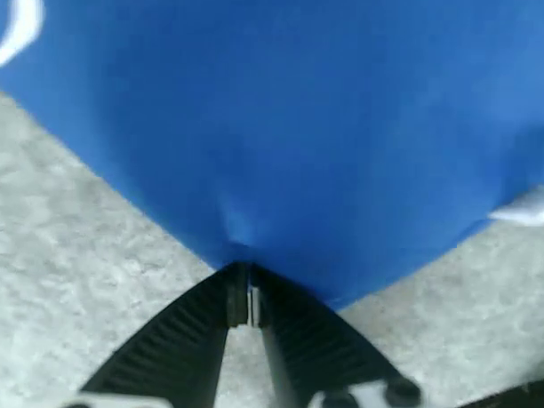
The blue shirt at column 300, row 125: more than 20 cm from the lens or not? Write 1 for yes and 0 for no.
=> 0
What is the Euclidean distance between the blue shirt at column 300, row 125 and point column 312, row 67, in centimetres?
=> Around 1.6 cm.
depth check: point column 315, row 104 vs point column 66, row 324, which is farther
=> Point column 66, row 324 is more distant.
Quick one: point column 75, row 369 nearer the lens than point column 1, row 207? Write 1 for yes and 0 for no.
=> 0
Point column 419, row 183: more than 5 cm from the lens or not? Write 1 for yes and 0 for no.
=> 1
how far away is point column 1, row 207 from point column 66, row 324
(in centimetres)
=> About 5.7 cm, straight-line.
